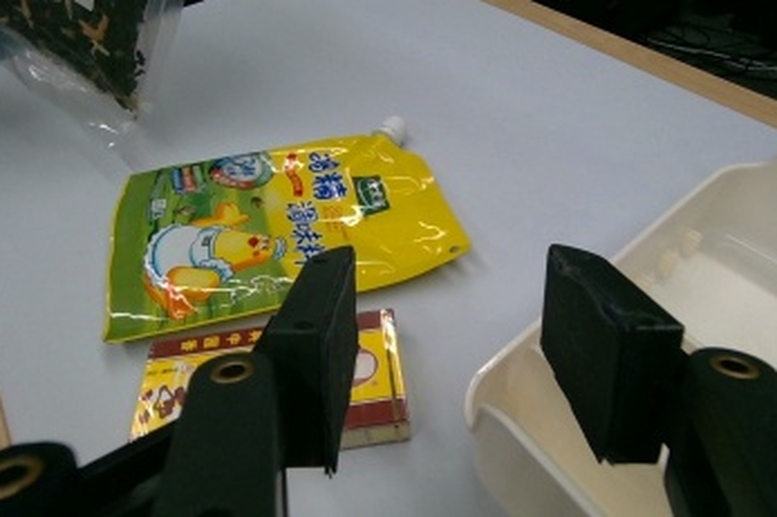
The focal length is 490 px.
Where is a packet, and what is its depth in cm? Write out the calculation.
Position in the image: (227, 220)
Endpoints: (110, 262), (438, 192)
Size in pixels = √((438 − 110)² + (262 − 192)²) = 335 px
True size ≈ 19.9 cm
Distance = focal length × true size ÷ size in pixels = 490 × 19.9 ÷ 335 = 29.1 cm
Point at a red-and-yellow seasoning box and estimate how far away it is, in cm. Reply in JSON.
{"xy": [379, 410], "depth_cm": 21.0}
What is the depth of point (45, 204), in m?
0.34
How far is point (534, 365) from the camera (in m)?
0.20
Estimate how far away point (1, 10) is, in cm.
32.8
